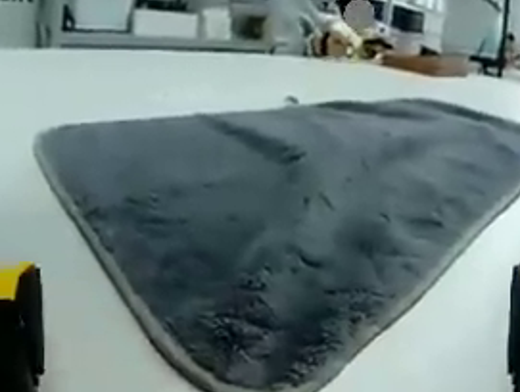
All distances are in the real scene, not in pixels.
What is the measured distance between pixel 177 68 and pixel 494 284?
752mm

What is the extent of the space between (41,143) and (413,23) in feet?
18.120

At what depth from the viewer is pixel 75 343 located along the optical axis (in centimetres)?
14.7

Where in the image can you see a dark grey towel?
(292, 206)

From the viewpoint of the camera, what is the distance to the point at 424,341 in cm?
17.1

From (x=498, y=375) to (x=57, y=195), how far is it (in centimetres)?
27.6

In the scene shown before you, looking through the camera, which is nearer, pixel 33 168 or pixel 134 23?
pixel 33 168

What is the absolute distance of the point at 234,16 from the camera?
2.971m

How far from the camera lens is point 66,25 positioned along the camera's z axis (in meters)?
2.029

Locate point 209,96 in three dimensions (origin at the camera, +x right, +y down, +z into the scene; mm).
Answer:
(-74, -144, 585)

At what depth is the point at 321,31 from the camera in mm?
1693

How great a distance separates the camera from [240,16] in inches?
118.02

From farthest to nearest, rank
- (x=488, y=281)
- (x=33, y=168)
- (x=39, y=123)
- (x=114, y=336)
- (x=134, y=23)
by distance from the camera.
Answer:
(x=134, y=23) → (x=39, y=123) → (x=33, y=168) → (x=488, y=281) → (x=114, y=336)

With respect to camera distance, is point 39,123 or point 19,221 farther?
point 39,123

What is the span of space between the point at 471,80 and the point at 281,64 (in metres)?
0.892

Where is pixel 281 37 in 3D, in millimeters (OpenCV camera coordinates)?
(98, -738, 1804)

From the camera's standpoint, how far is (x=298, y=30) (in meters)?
1.737

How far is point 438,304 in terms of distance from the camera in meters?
0.197
